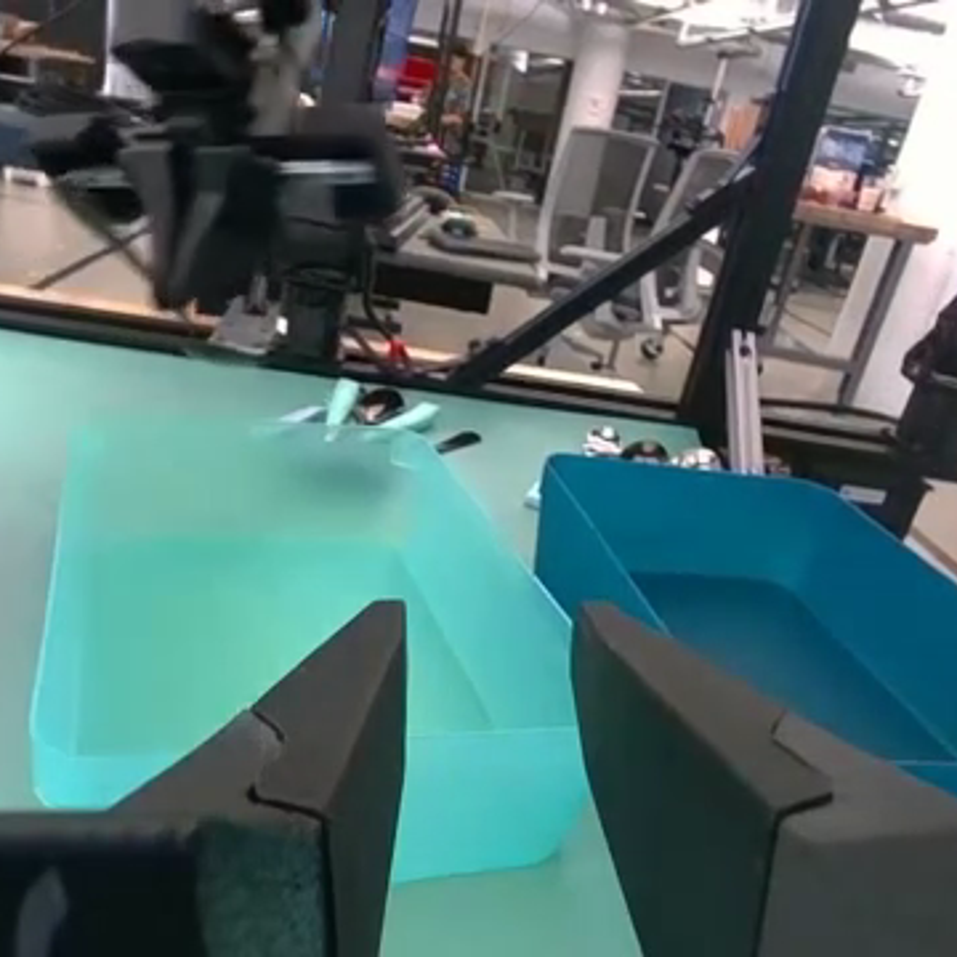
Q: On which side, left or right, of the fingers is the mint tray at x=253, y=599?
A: Left
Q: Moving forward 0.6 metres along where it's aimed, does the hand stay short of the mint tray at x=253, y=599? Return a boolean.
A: False
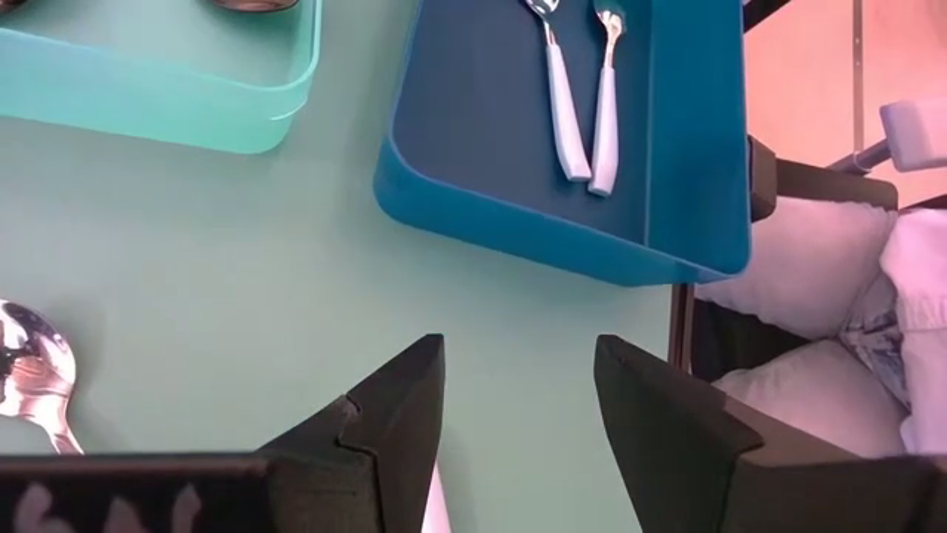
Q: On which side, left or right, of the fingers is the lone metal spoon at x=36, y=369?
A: Left
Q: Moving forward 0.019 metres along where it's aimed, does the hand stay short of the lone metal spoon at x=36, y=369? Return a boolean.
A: True
